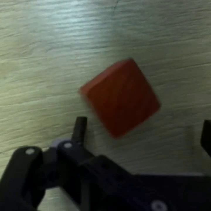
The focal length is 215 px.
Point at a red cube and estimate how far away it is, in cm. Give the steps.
Position in the image: (123, 99)
Edges: (97, 115), (147, 79)
Size in pixels = sqrt((147 - 97)^2 + (115 - 79)^2) = 62 px
True size ≈ 4.3 cm
Depth = focal length * true size / size in pixels = 215 * 4.3 / 62 = 14.9 cm
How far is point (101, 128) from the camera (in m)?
0.182
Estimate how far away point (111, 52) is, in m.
0.172
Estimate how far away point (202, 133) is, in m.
0.160
